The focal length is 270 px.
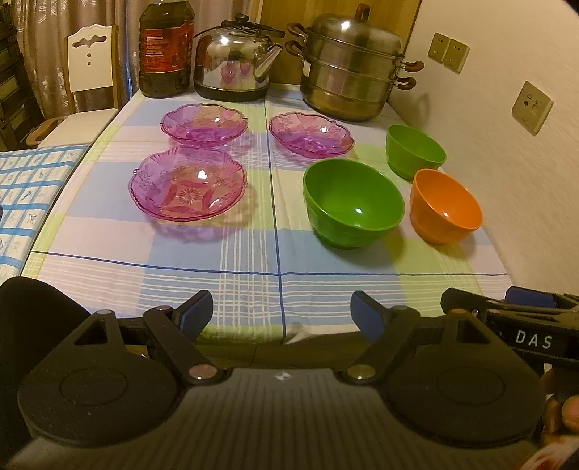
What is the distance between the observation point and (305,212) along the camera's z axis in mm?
436

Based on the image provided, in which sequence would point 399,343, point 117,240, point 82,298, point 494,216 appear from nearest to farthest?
point 399,343 → point 82,298 → point 117,240 → point 494,216

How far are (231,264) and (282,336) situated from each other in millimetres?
116

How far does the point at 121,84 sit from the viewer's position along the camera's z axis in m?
1.309

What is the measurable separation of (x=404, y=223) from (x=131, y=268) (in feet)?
1.473

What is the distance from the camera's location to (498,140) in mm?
441

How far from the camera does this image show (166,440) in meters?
0.036

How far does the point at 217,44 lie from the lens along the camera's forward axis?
577mm

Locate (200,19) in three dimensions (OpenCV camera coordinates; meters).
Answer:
(-0.508, -1.297, 1.243)

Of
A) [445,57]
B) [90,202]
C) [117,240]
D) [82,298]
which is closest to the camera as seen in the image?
[82,298]

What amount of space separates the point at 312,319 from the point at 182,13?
755mm

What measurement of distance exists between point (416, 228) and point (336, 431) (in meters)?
0.459

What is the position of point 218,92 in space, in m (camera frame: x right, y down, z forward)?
(-0.177, -0.373, 0.658)

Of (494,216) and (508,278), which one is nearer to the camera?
(508,278)

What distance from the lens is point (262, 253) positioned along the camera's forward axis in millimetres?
373

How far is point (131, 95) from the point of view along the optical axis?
1485mm

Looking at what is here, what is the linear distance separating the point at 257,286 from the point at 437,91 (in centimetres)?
74.8

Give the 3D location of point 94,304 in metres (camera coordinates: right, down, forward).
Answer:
(-0.236, 0.096, 0.270)

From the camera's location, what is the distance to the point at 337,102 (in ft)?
2.148

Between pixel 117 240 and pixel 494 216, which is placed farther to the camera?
pixel 494 216

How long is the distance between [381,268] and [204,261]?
0.834 ft

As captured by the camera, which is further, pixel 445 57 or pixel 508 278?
pixel 445 57

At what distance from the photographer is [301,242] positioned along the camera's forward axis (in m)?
0.394
